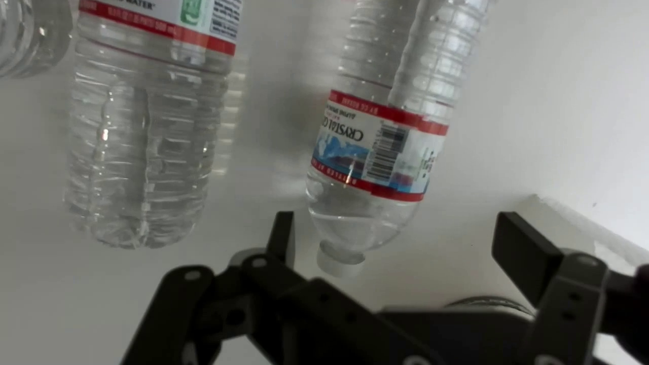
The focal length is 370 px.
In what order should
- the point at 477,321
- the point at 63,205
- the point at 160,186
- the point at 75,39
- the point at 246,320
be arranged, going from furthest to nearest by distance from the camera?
the point at 63,205 > the point at 75,39 > the point at 160,186 > the point at 246,320 > the point at 477,321

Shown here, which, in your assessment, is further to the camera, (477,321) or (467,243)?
(467,243)

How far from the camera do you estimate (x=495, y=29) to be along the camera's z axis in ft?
0.735

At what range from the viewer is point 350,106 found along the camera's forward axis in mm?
178

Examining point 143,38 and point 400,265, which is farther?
point 400,265

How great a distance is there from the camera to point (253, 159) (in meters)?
0.227

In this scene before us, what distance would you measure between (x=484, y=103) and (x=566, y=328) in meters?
0.182

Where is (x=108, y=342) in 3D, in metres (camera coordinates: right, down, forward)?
(-0.150, 0.108, 0.255)

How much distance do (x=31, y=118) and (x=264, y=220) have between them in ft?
0.460

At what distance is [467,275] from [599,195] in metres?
0.109

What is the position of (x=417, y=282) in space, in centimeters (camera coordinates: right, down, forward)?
(6.5, 7.0, 27.0)

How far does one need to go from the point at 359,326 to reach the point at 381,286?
0.634 ft

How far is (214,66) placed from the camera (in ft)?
0.519

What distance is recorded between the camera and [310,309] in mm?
88

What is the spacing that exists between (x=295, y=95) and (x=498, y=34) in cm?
12.8

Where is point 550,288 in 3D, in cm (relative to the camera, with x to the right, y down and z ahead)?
(5.7, 2.6, 9.6)

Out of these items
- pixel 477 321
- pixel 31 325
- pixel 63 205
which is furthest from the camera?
pixel 31 325

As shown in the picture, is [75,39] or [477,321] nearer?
[477,321]

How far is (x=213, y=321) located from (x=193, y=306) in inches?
0.65

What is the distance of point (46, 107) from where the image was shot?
0.204 m

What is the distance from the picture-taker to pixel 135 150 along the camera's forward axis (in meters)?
0.157

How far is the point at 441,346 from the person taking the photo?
0.277 ft

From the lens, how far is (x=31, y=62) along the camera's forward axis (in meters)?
0.169
